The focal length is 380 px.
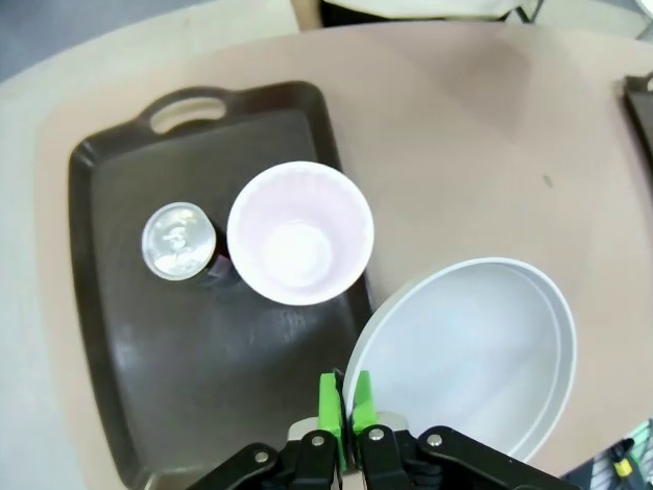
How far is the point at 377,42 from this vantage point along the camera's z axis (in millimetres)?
392

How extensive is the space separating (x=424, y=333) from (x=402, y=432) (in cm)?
6.5

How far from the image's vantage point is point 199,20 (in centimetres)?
112.4

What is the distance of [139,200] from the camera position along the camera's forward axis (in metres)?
0.35

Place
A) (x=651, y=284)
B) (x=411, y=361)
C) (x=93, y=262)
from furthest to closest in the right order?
(x=651, y=284) → (x=93, y=262) → (x=411, y=361)

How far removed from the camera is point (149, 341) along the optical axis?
13.25 inches

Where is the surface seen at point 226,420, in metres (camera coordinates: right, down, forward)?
(-0.099, 0.171, 0.333)

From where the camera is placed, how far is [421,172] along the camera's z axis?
0.38m

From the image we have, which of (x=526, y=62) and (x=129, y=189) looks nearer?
(x=129, y=189)

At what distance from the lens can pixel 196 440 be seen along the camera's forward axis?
0.33 m

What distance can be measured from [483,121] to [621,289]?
29.2 cm

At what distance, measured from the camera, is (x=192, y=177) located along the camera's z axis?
1.163 feet

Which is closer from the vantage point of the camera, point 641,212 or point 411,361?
point 411,361

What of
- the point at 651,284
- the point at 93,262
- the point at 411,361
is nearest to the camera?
the point at 411,361

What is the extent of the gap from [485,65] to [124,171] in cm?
43.3

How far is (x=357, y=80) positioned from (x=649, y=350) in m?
0.55

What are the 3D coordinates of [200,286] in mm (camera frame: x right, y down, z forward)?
(-121, 38, 345)

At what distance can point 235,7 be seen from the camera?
3.732 ft

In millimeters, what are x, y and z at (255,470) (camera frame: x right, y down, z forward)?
(-19, 58, 84)

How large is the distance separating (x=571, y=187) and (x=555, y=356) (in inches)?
12.88

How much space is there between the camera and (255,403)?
0.34 m

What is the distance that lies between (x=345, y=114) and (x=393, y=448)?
348mm
